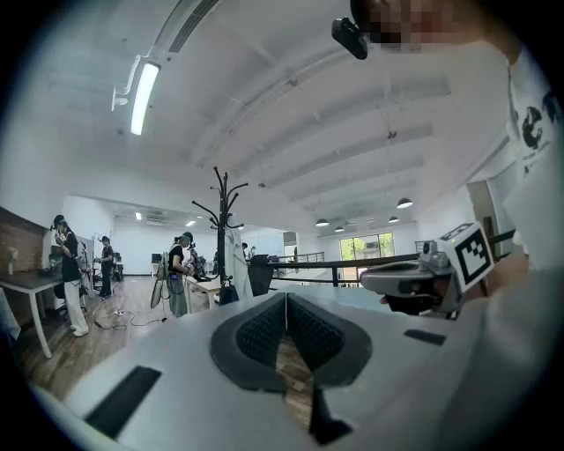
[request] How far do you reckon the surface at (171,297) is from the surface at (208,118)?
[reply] 9.9 feet
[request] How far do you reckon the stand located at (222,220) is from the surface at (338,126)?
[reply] 9.5 feet
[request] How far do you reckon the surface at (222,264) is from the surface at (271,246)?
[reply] 15.6 feet
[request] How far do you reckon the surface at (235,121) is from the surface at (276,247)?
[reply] 14.7 feet
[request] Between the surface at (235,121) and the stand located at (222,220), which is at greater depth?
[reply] The surface at (235,121)
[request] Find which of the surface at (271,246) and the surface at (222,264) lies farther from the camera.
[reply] The surface at (271,246)
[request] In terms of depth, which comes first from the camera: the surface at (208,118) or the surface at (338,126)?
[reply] The surface at (208,118)
